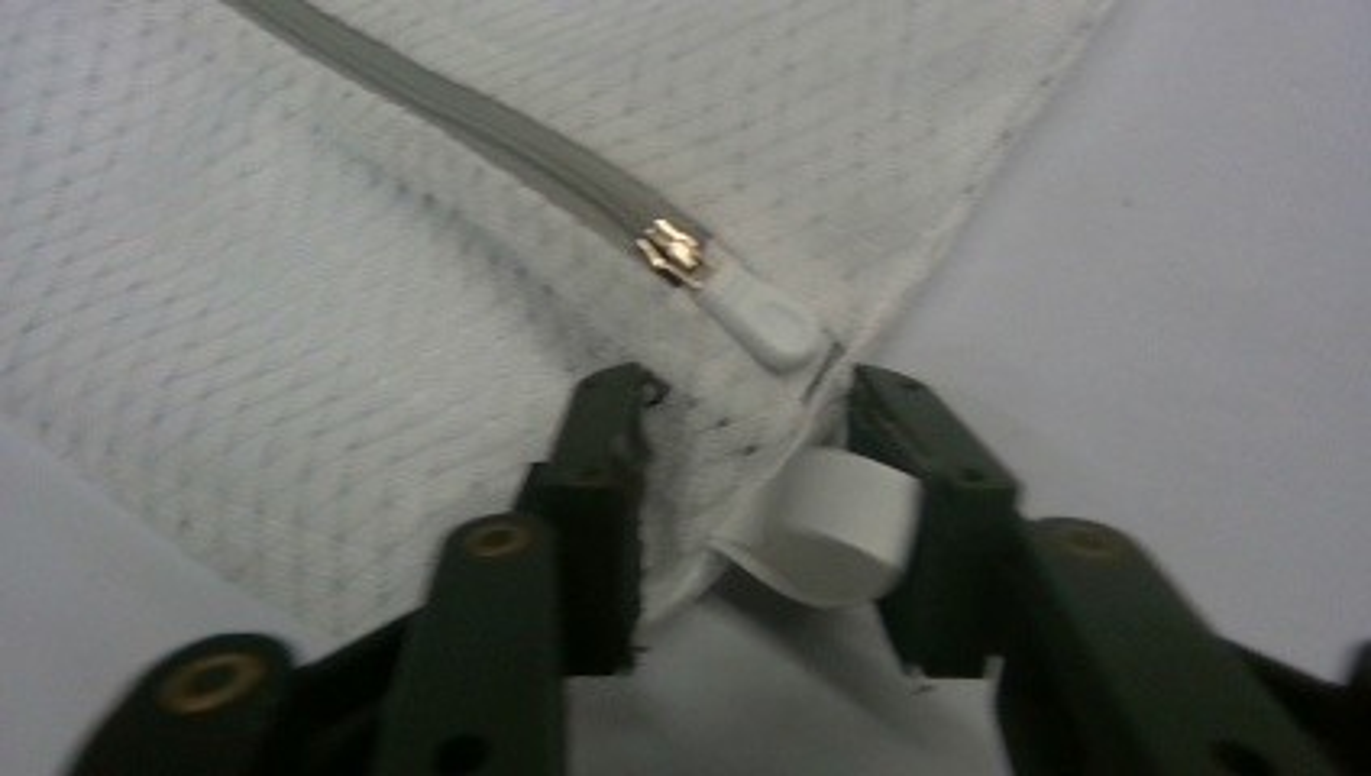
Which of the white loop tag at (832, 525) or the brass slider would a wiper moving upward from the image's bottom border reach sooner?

the white loop tag

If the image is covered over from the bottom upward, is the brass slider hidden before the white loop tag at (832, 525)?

no

